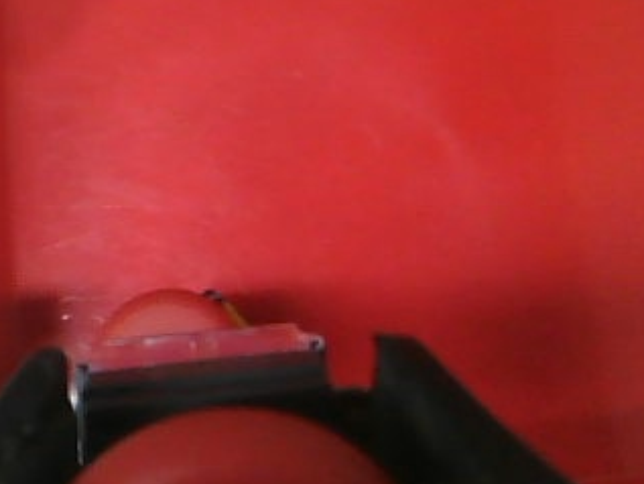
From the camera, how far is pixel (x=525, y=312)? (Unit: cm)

It's 31.9 cm away.

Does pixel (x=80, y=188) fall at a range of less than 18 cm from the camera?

No.

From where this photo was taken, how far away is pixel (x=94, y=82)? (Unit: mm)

Pixel (x=94, y=82) sits about 320 mm away.

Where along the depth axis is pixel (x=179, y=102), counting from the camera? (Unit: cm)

Looks like 32.1 cm.

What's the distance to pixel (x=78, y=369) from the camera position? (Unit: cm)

I'd say 11.0 cm.

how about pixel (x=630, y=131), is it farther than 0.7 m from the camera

No.

